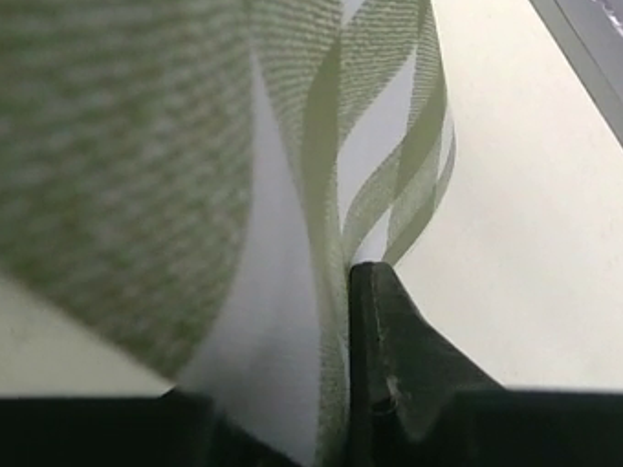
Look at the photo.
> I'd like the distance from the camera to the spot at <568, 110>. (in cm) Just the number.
32.9
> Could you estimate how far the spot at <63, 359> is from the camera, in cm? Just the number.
22.5
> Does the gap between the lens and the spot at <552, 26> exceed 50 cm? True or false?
false
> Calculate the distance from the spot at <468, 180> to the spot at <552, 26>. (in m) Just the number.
0.089
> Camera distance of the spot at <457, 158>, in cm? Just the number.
29.8
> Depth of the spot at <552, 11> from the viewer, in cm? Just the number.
32.4
